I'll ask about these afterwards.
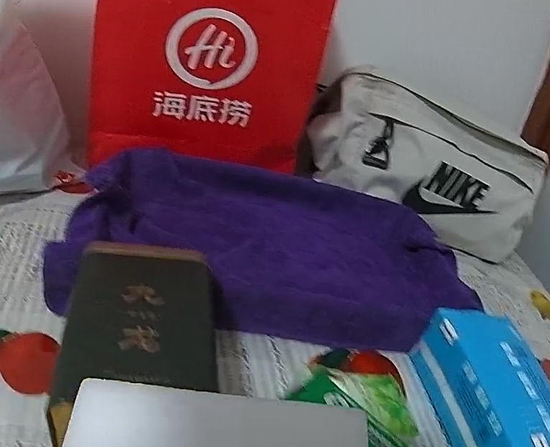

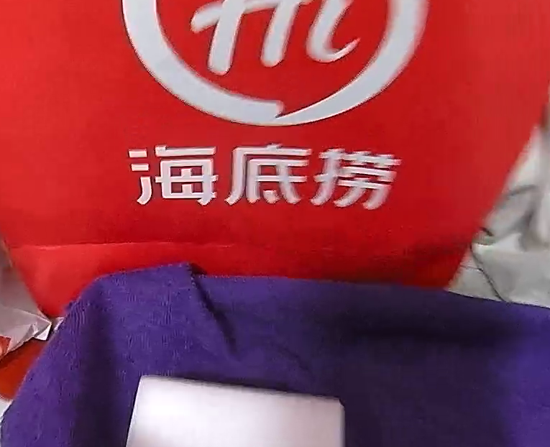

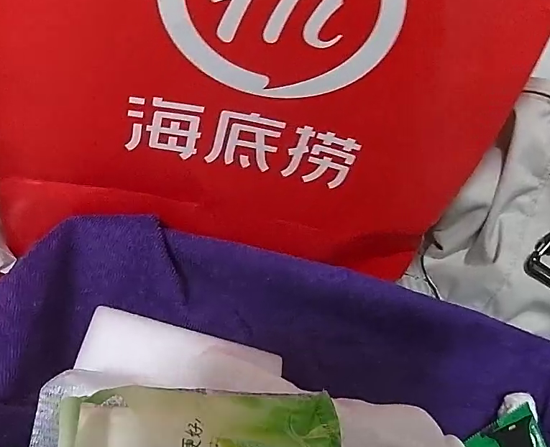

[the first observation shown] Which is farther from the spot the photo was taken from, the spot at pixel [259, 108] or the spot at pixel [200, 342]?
It's the spot at pixel [259, 108].
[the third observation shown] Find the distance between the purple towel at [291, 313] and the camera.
Looks like 22.4 cm.
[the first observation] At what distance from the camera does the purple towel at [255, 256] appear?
It's about 38.9 cm away.
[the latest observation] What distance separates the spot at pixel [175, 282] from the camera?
About 19.5 cm from the camera.
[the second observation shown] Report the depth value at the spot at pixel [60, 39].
Depth: 11.4 cm.
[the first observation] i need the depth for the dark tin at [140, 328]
20.4 cm, roughly.
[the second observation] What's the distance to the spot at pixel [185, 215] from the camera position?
It's about 17.2 cm away.
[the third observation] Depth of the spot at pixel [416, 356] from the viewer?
Roughly 24.1 cm from the viewpoint.
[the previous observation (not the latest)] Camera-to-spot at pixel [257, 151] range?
The spot at pixel [257, 151] sits about 15.4 cm away.
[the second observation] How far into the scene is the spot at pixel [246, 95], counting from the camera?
Looks like 13.8 cm.
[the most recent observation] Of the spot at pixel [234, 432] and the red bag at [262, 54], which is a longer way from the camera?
Looks like the red bag at [262, 54].
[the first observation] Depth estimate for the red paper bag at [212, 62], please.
41.9 cm, roughly.
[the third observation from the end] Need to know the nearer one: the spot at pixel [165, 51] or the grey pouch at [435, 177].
Going with the spot at pixel [165, 51].
